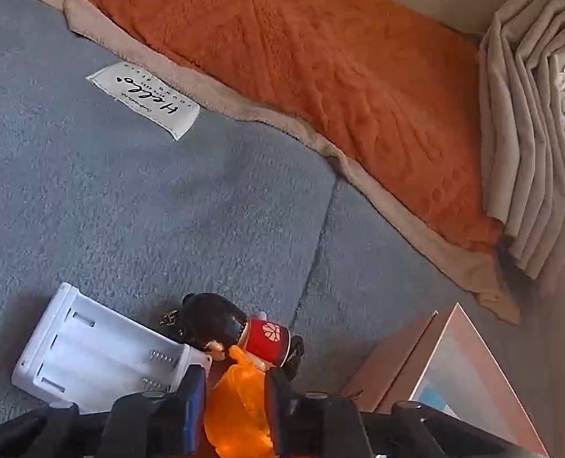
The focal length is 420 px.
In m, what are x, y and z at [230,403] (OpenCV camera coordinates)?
(-0.017, 0.061, 0.138)

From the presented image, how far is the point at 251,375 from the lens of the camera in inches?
5.68

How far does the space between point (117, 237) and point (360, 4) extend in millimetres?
483

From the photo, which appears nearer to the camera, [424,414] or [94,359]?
[424,414]

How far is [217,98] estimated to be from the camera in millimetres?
371

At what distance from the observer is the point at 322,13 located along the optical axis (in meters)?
0.464

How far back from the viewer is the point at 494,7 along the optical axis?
57.2cm

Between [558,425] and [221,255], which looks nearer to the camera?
[221,255]

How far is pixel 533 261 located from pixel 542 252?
0.63 inches

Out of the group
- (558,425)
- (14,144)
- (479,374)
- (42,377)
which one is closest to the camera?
(42,377)

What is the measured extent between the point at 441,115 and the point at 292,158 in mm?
223

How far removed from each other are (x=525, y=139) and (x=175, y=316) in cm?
43.3

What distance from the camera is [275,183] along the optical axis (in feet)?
1.067

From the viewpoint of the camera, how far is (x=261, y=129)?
14.58 inches

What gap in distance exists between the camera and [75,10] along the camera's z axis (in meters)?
0.327

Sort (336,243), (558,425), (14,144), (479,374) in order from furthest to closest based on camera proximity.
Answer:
(558,425) > (336,243) > (479,374) > (14,144)

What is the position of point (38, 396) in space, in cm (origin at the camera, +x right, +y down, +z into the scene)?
(-9.4, 6.4, 13.4)

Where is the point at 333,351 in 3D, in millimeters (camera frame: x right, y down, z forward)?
(32, 73, 247)

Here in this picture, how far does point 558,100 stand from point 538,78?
0.035 m

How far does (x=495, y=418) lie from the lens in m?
0.229

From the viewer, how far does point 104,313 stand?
0.166m

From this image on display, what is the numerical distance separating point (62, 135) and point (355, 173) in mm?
264
